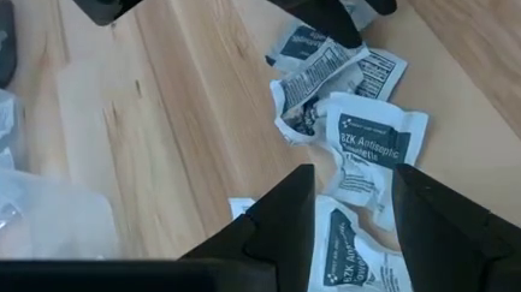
Query: How far across, left or right, is the white printed paper packet at (359, 274) from the jaws?
Result: 0.3 inches right.
Query: wrist cam: the white printed paper packet at (359, 274) above or below the jaws' center line, how far
Result: 2.7 inches down.
Query: What's the approach distance from the fingertips to the white printed paper packet at (359, 274)?
Result: Around 1.6 inches.
